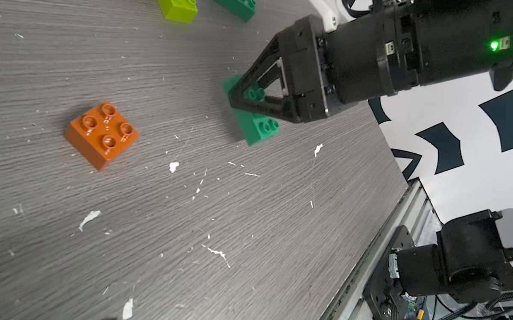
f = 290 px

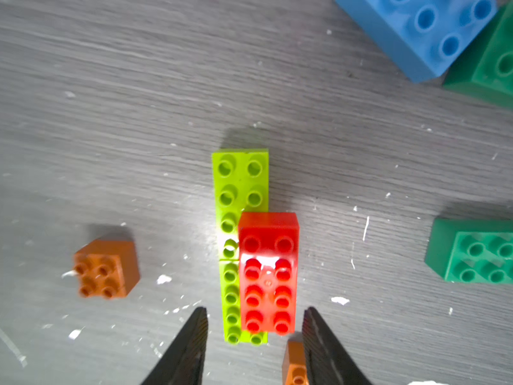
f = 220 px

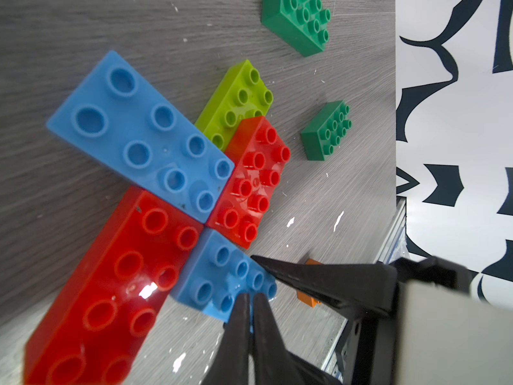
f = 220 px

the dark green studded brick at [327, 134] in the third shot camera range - 8.4 inches
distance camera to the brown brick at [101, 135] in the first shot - 7.5 inches
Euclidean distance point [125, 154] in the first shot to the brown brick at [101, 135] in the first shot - 1.1 inches
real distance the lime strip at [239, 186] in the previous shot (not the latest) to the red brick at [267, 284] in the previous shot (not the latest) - 2.1 inches
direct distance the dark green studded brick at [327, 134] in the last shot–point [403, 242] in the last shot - 21.3 inches
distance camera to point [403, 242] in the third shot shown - 23.8 inches
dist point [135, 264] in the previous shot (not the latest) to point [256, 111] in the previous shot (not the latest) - 5.5 inches
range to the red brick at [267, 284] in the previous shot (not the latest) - 4.6 inches
